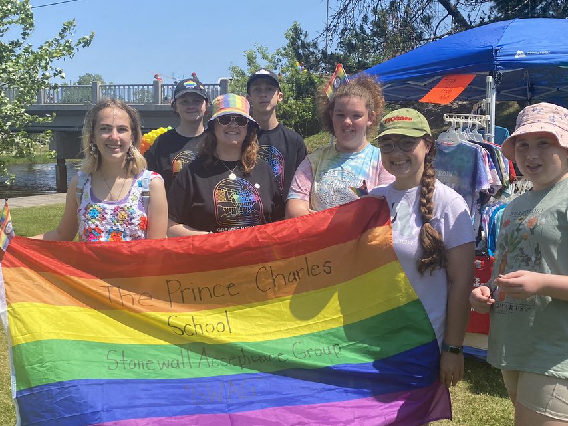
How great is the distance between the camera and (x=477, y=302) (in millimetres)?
2190

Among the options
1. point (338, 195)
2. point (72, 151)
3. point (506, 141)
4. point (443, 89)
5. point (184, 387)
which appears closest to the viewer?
point (506, 141)

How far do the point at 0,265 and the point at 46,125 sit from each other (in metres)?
30.9

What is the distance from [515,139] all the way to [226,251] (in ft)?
4.19

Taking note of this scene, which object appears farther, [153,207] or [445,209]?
[153,207]

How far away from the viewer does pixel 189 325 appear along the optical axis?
9.05 ft

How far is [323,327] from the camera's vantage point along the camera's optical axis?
2693 mm

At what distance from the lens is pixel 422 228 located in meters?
2.45

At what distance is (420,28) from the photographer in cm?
1710

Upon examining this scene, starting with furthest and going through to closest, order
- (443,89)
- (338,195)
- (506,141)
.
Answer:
(443,89) → (338,195) → (506,141)

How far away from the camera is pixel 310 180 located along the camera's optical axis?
324 cm

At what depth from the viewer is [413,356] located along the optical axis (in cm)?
256

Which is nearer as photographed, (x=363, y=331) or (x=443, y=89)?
(x=363, y=331)

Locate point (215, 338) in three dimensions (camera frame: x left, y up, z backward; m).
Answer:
(0.30, -0.54, -2.73)

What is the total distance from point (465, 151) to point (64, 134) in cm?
2925

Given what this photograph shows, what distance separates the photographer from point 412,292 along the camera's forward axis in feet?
8.33

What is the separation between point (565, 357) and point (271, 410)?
3.87 ft

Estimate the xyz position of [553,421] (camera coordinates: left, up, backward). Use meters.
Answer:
(-0.87, -0.68, -2.04)

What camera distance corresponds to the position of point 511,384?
2.25m

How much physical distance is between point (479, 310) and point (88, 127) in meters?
2.06

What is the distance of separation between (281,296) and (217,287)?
0.28 m

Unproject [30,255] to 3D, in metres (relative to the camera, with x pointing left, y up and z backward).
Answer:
(1.12, -0.19, -2.82)

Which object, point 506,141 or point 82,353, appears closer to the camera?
point 506,141
